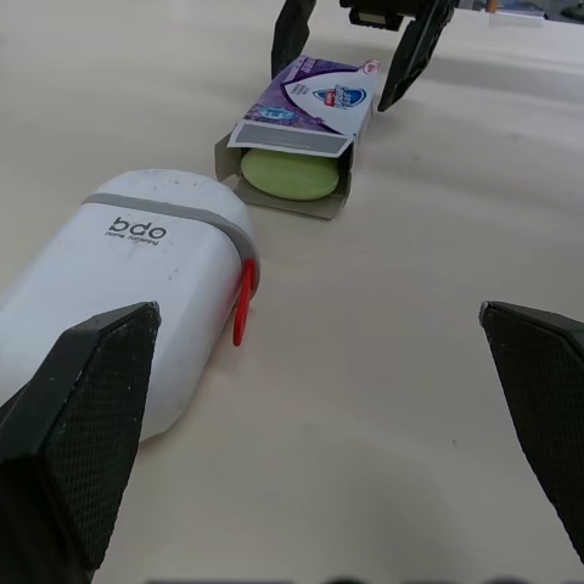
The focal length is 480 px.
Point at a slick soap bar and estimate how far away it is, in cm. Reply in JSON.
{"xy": [290, 177], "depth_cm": 24.4}
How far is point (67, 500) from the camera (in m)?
0.06
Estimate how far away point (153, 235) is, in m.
0.16
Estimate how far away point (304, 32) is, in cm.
32.6
